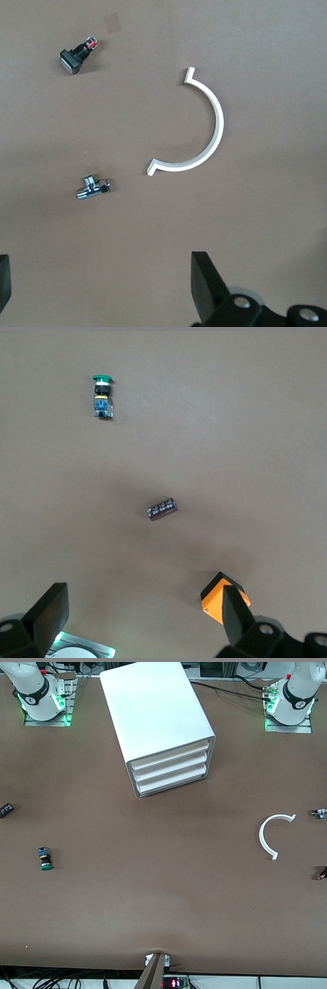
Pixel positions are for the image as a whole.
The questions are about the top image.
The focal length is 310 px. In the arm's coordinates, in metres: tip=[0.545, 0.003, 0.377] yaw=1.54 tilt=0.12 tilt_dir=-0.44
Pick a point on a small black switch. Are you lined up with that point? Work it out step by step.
Small black switch: at (77, 56)
Going straight down, the gripper lands at: (125, 136)
Error right in the picture ~ -0.072 m
Error up in the picture ~ 0.134 m
Picture right, in the arm's axes = (cos(yaw), sin(yaw)) = (cos(1.54), sin(1.54)) = (0.031, 1.000)
Picture up, in the arm's axes = (-sin(yaw), cos(yaw)) = (-1.000, 0.031)
Move = error right * picture right + error up * picture up = -0.072 * (0.031, 1.000) + 0.134 * (-1.000, 0.031) = (-0.136, -0.068) m
Target = tip + move = (0.545, 0.003) + (-0.136, -0.068) = (0.409, -0.065) m
Length of the move = sqrt((-0.136)**2 + (-0.068)**2) = 0.152 m
Lined up (within 0.02 m)? 0.152 >= 0.02, so no
